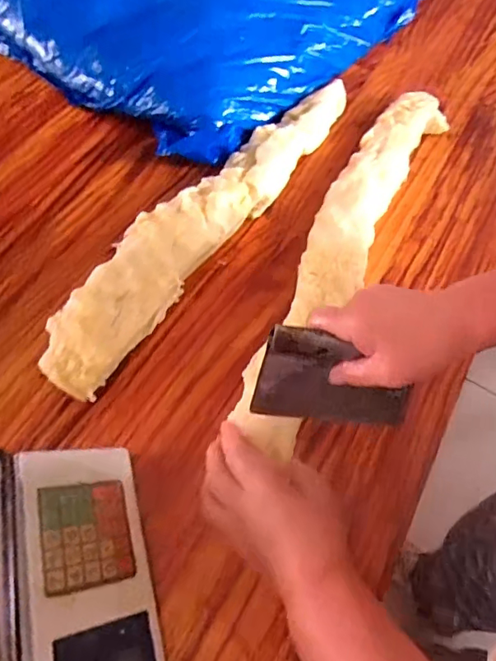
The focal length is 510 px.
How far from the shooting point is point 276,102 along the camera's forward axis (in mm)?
686

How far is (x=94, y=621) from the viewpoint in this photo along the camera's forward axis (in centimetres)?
41.3

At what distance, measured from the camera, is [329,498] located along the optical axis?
0.434 m

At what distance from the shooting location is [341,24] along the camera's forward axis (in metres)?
0.730

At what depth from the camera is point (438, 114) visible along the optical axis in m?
0.684

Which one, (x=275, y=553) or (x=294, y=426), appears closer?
(x=275, y=553)

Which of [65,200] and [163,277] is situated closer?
[163,277]

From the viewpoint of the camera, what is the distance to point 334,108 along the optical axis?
70.8 cm

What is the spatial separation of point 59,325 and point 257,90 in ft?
1.329

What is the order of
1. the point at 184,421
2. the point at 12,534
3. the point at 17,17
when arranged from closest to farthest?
the point at 12,534, the point at 184,421, the point at 17,17

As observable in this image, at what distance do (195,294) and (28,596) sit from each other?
311 millimetres

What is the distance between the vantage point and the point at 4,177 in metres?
0.675

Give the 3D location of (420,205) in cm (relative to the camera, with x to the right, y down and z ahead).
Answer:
(22.7, -16.4, 63.9)

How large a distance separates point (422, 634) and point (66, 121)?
3.716ft

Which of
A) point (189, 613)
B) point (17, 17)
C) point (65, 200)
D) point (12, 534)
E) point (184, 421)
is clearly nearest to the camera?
point (12, 534)

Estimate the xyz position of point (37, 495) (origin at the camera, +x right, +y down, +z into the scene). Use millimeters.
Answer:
(-160, 124, 431)

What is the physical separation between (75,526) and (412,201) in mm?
519

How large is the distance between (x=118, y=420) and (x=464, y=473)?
0.973 meters

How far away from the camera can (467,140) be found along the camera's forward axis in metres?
0.699

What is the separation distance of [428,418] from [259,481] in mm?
182

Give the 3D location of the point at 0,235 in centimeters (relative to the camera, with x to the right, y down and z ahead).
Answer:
(-29.3, -11.6, 63.3)

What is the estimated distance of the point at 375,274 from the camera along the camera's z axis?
0.595m

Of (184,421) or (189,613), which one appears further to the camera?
(184,421)
